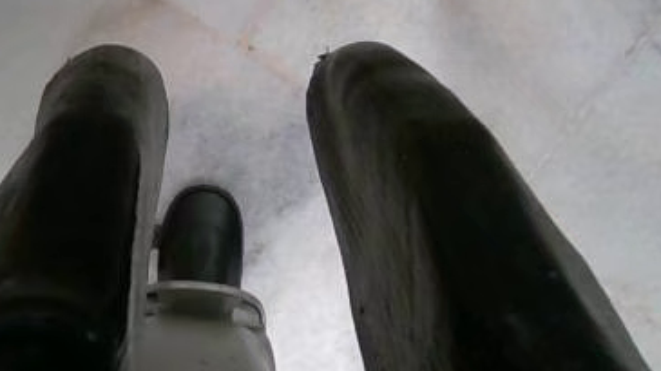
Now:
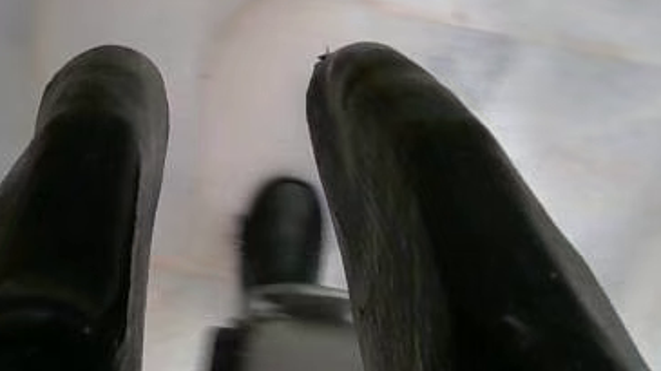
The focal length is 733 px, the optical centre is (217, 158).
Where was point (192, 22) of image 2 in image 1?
[76, 4]
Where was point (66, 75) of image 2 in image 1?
on the gripper
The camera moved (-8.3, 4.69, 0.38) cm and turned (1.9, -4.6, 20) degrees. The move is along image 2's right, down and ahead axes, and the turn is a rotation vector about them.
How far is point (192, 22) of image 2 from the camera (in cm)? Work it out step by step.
In image 1: (76, 4)
Lens distortion: small
With the camera's turn undone = (76, 4) rotated by (-1.9, 4.6, -20) degrees = (97, 77)
Shift in x = 97 - 192 = -95 px
Pixels from centre = 97 - 217 = -120 px
Depth = (focal length × move right - pixels from centre × move ahead) / shift = (733 × (-8.3) - (-120) × 0.38) / (-95) = (-6083.9 - (-45.6)) / (-95) = -6038.3 / (-95) = 63.6 cm
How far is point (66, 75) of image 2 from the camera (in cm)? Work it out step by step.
In image 1: it moves with the camera, so can't triangulate
Depth by eye ≈ 9.2 cm
